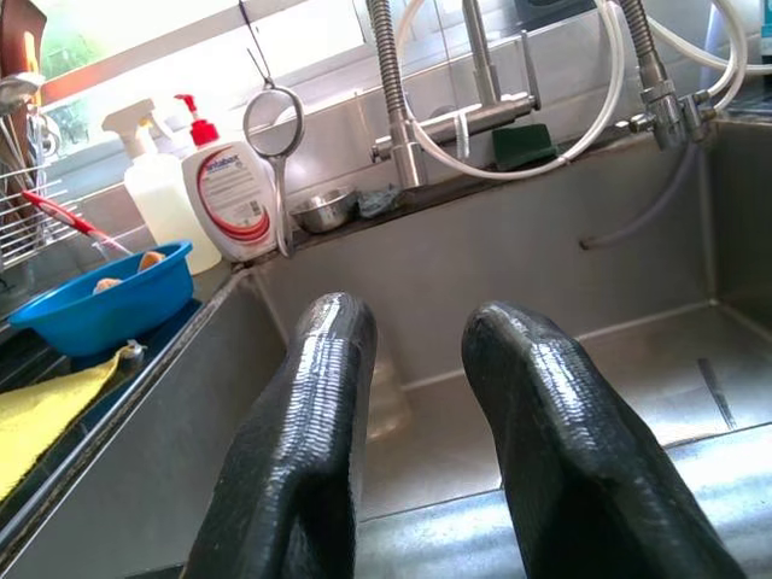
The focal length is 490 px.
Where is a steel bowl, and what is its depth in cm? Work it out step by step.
Position in the image: (331, 210)
Edge pixels: (297, 223), (355, 200)
Span in pixels = sqrt((355 - 297)^2 + (223 - 200)^2) = 62 px
Real span ≈ 7.0 cm
Depth = focal length * real span / span in pixels = 490 * 7.0 / 62 = 55.3 cm
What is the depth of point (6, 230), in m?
0.49
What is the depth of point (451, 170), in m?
0.52
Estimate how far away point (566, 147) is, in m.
0.52
